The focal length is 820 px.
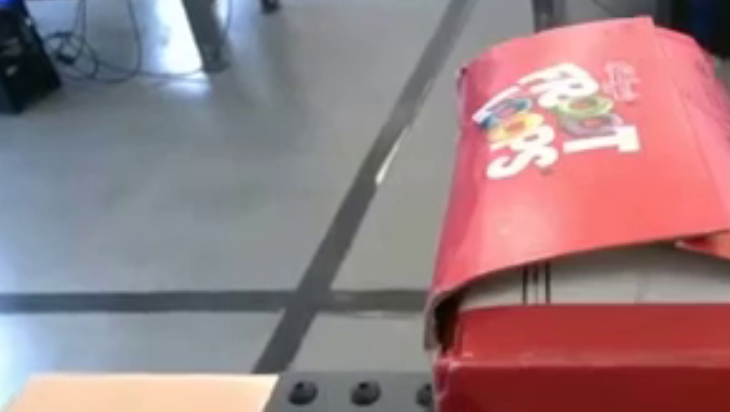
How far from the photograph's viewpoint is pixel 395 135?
2.33 meters

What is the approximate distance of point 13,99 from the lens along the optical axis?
2.97m

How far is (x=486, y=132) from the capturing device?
0.09 metres

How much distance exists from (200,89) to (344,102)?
55.8cm

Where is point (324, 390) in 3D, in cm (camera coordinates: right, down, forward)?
(-1.2, 5.7, 25.5)

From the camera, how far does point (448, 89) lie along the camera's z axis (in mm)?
2524

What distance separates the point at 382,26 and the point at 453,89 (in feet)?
2.08

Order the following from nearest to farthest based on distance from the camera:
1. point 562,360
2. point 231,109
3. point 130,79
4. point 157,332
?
point 562,360
point 157,332
point 231,109
point 130,79

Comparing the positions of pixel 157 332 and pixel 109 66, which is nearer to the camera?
pixel 157 332

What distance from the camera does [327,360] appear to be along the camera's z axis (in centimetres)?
159.8

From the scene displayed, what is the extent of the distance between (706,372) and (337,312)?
1.67 m

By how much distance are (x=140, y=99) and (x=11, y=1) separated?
1.669 ft

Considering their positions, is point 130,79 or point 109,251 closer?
point 109,251

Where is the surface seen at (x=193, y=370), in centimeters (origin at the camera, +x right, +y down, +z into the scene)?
(-32.7, 32.3, 165.7)

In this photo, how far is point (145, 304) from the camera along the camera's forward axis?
6.207 ft

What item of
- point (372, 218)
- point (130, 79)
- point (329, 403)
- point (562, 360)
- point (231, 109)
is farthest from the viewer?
point (130, 79)

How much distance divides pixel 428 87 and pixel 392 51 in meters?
0.34

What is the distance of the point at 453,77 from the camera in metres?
2.59

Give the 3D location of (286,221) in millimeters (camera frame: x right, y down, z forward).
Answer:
(-179, 41, 2065)

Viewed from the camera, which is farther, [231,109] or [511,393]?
[231,109]

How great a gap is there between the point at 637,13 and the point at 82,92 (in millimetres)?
1883

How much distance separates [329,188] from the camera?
2.16m

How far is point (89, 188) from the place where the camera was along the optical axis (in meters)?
2.42
